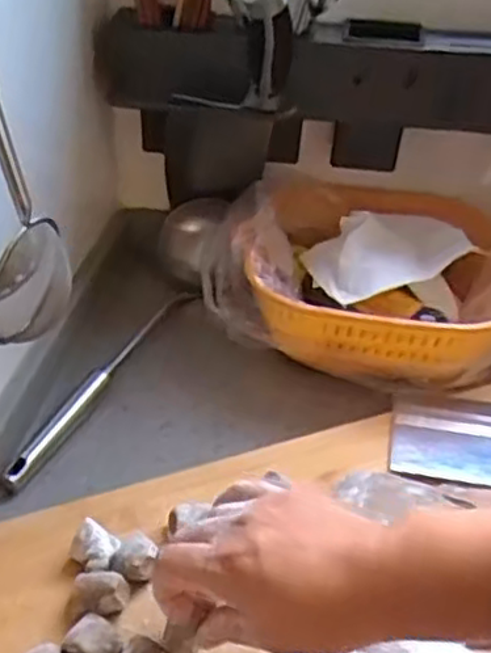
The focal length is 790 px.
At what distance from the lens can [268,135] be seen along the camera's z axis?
0.702 metres

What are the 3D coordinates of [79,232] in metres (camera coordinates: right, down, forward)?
(-0.176, -0.100, 0.819)

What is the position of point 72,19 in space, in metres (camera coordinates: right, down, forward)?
(-0.141, -0.253, 0.629)

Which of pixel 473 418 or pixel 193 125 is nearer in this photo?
pixel 473 418

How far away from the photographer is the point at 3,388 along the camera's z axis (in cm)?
58.8

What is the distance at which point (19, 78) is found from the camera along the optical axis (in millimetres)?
668

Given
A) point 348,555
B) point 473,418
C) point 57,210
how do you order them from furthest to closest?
point 57,210 > point 473,418 > point 348,555

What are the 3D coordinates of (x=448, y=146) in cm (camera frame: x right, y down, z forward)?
(17.9, -16.1, 70.8)

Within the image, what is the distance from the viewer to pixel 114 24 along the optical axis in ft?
2.296

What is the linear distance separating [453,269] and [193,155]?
26.5cm

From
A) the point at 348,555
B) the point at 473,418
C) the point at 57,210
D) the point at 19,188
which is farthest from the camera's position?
the point at 57,210

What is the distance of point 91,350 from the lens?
0.662 m

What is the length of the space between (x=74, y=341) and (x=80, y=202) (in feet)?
0.639

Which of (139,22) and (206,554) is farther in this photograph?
(139,22)

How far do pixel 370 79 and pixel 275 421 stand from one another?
0.994 ft

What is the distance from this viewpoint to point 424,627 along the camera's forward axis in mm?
356

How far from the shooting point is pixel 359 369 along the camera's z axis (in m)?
0.644

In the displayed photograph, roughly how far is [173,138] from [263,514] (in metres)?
0.435

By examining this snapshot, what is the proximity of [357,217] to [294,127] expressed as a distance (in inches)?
3.85

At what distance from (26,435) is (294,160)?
356mm

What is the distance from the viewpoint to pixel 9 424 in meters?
0.587

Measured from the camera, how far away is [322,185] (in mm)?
773

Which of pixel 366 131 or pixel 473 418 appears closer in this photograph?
pixel 473 418
